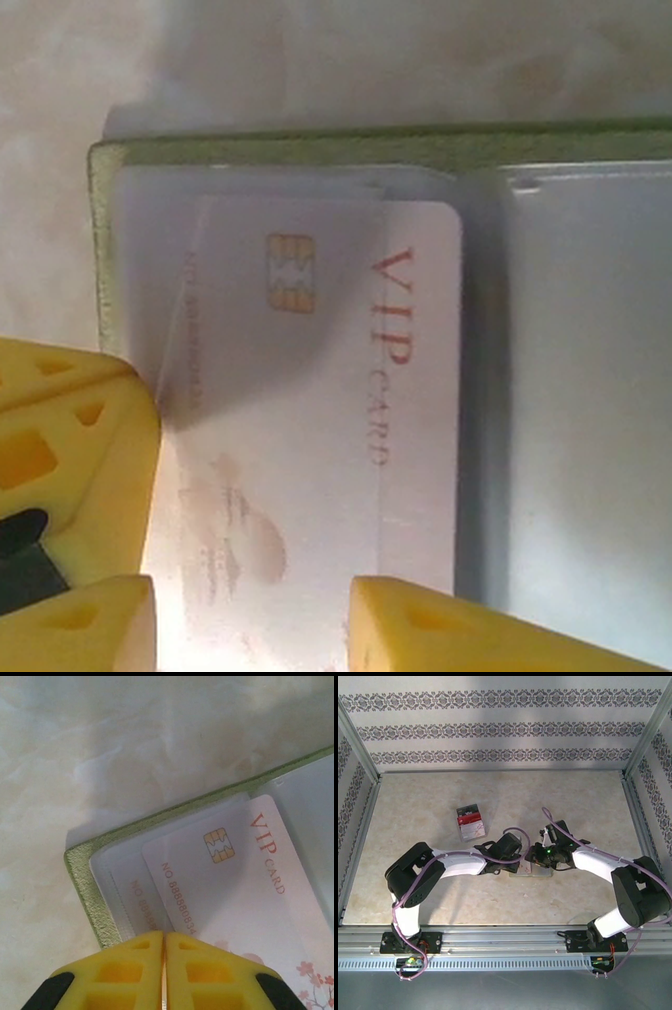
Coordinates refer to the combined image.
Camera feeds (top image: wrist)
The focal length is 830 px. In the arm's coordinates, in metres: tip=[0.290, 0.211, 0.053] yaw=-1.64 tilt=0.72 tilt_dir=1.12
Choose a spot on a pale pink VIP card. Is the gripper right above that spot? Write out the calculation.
Pale pink VIP card: at (313, 426)
Where the gripper would land: (399, 512)
Gap right in the image ≈ -0.015 m
Gap up in the image ≈ 0.010 m
Image right, in the arm's axes = (cos(yaw), sin(yaw)) = (cos(-1.64), sin(-1.64)) = (-0.069, -0.998)
Image up, in the arm's axes = (-sin(yaw), cos(yaw)) = (0.998, -0.069)
Move = gap right × image right + gap up × image up = -0.015 × (-0.069, -0.998) + 0.010 × (0.998, -0.069) = (0.011, 0.014) m
Goal = tip + move = (0.290, 0.211) + (0.011, 0.014) = (0.301, 0.225) m
Length of the move = √(0.011² + 0.014²) = 0.018 m
Lined up (within 0.02 m)? 0.018 < 0.02, so yes
